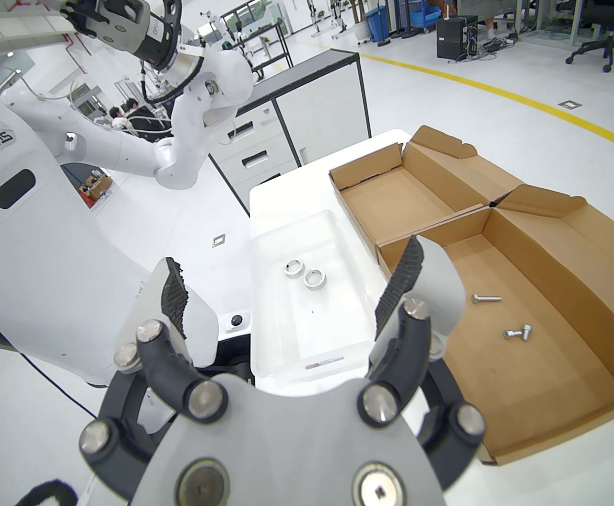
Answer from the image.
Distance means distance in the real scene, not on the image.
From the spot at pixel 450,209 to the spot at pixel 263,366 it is 50.9 cm.
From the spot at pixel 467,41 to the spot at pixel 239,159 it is 362.3 cm.
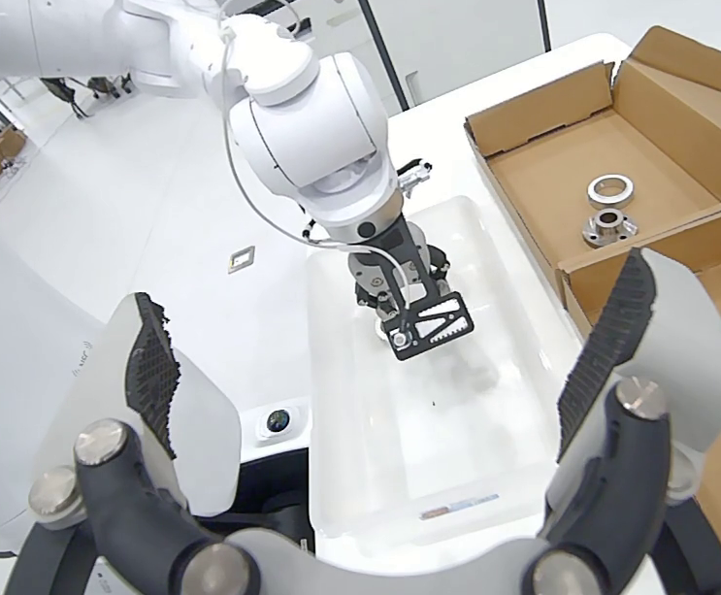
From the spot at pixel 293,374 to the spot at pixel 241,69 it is 129.8 cm.
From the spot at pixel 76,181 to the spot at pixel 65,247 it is 101.0 cm.
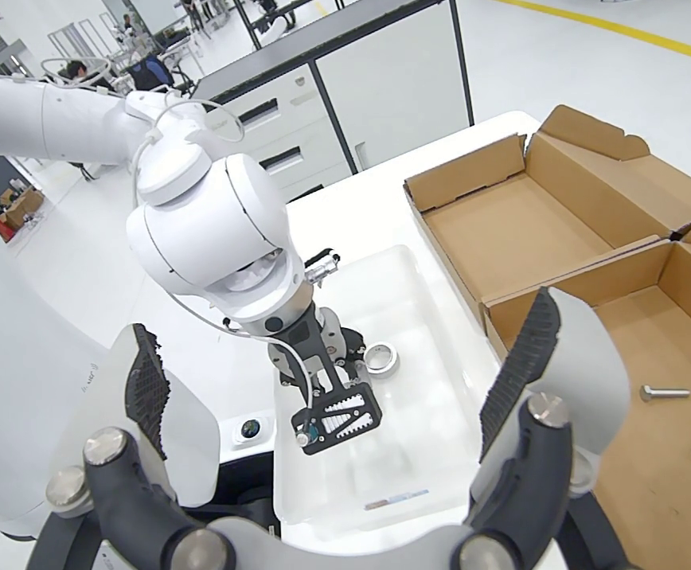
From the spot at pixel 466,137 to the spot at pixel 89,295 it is 282.9 cm.
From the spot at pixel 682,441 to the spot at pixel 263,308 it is 39.0 cm.
